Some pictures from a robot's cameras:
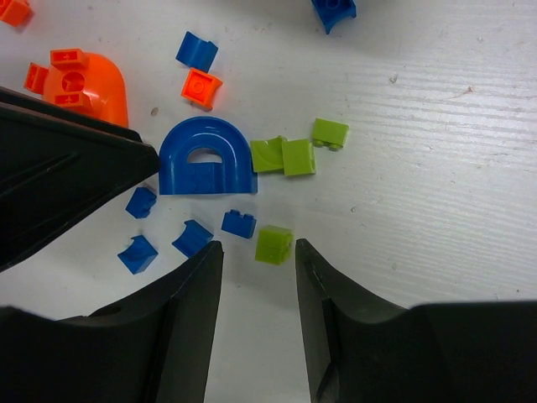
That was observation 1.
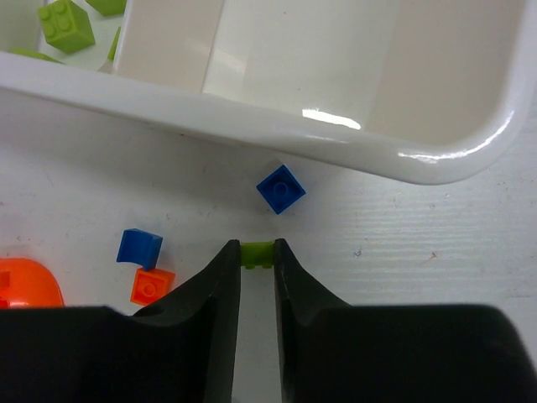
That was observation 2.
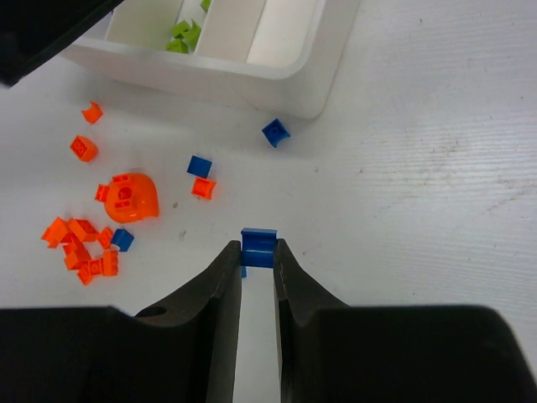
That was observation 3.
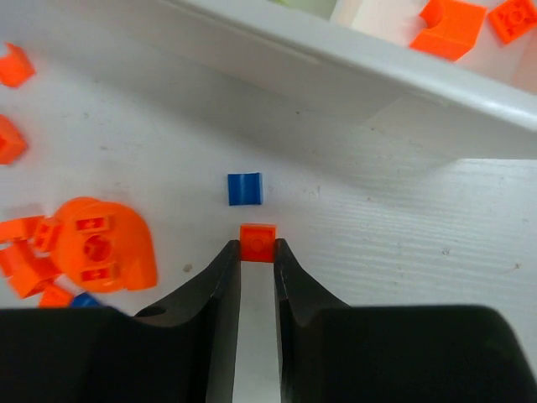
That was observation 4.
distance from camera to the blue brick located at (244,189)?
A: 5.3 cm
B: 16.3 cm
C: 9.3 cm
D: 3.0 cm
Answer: B
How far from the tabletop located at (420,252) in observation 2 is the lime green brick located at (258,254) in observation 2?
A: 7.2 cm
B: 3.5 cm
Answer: A
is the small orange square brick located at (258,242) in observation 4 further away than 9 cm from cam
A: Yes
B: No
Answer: A
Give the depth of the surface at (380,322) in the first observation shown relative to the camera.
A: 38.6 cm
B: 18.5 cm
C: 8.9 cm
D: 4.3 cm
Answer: D
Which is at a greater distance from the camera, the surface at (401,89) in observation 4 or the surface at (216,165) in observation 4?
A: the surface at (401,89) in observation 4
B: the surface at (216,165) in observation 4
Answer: B
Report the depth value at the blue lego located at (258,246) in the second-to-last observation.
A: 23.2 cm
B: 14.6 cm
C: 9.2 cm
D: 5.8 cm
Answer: B
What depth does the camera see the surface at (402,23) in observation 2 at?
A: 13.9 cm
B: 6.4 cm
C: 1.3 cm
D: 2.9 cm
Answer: A
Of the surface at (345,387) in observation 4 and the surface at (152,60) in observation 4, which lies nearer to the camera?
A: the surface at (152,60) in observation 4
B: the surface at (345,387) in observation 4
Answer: B
